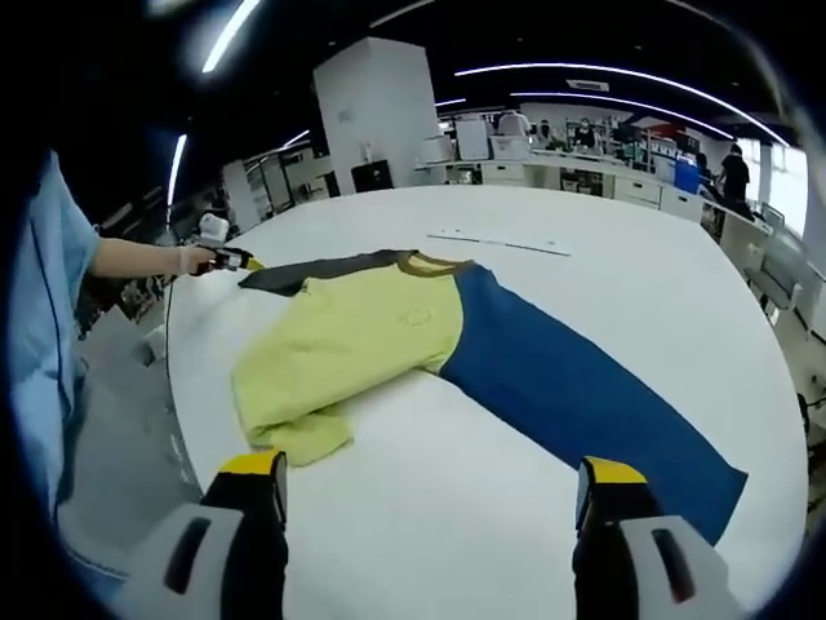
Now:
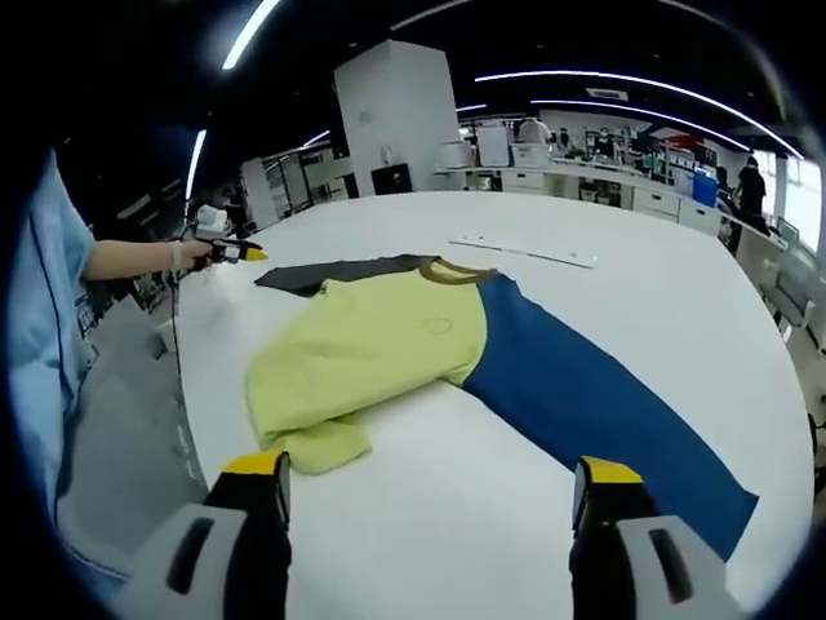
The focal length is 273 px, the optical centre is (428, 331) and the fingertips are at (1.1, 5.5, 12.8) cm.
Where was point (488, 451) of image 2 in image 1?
[468, 437]
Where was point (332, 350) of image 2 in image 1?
[313, 346]
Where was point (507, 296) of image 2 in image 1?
[484, 286]
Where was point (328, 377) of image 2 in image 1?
[310, 372]
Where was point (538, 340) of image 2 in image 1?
[515, 326]
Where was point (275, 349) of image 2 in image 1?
[259, 348]
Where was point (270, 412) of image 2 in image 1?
[256, 409]
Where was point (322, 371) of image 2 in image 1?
[304, 366]
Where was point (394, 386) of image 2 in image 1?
[373, 377]
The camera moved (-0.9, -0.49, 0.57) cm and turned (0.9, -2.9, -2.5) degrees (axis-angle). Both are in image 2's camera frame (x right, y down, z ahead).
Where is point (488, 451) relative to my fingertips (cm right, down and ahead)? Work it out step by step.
Match in image 1: (468, 437)
Lens distortion: too large to triangulate
Estimated depth: about 18.8 cm
Right of the camera: about 4.5 cm
Down from the camera: about 9.0 cm
Offset = (right, down, depth) - fingertips = (4.5, 9.0, 18.8) - (1.1, 5.5, 12.8) = (3.4, 3.5, 6.0) cm
Between the fingers? no
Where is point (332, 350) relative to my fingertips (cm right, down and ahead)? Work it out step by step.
Match in image 1: (313, 346)
Lens distortion: small
With the camera's turn undone = (313, 346) rotated by (-0.9, 2.9, 2.5) degrees = (328, 345)
Shift in y = 345 - 350 = -5 px, too small to triangulate
Estimated depth: about 30.2 cm
Right of the camera: about -11.1 cm
Down from the camera: about 2.2 cm
Offset = (right, down, depth) - fingertips = (-11.1, 2.2, 30.2) - (1.1, 5.5, 12.8) = (-12.2, -3.3, 17.4) cm
Between the fingers? no
